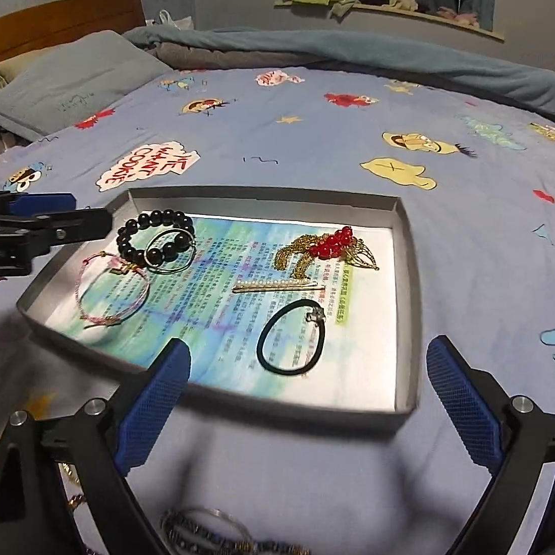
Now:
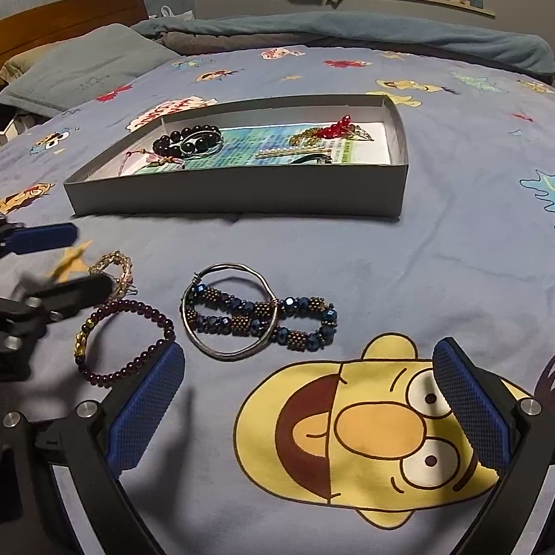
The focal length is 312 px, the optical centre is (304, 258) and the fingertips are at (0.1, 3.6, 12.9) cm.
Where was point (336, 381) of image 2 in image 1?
out of view
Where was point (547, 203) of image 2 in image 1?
out of view
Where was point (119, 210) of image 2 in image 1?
[70, 351]
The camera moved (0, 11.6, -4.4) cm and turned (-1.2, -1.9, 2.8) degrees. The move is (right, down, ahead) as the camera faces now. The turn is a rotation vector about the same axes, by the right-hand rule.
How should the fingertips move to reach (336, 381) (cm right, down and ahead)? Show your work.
In image 1: out of view, so can't triangulate
Estimated depth: about 12.6 cm
Right of the camera: about 1.4 cm
Down from the camera: about 5.3 cm
From the fingertips = (right, down, depth) - fingertips = (1.4, 5.3, 12.6) - (0.1, 3.6, 12.9) = (1.3, 1.7, -0.3) cm
Between the fingers? maybe
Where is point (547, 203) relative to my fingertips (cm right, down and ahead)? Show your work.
In image 1: out of view, so can't triangulate
Estimated depth: about 20.1 cm
Right of the camera: about 20.5 cm
Down from the camera: about -4.6 cm
From the fingertips = (right, down, depth) - fingertips = (20.5, -4.6, 20.1) - (0.1, 3.6, 12.9) = (20.4, -8.2, 7.2) cm
Between the fingers? no
